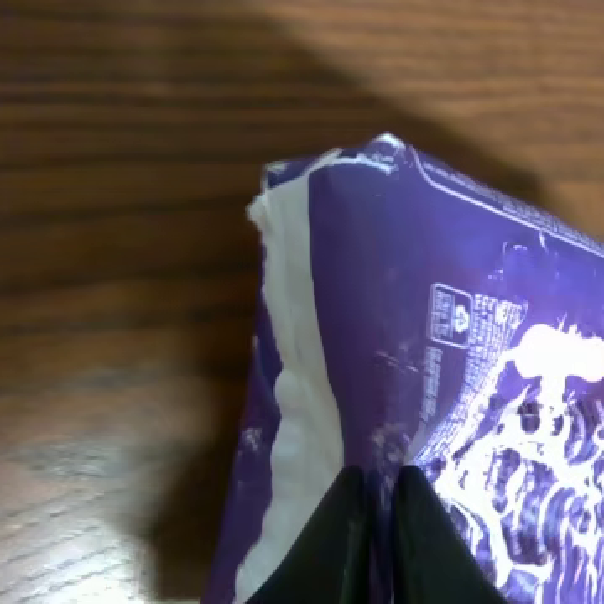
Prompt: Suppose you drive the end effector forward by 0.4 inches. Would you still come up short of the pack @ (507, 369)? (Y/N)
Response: Y

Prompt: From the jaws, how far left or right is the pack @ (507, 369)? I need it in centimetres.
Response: 2.7 centimetres right

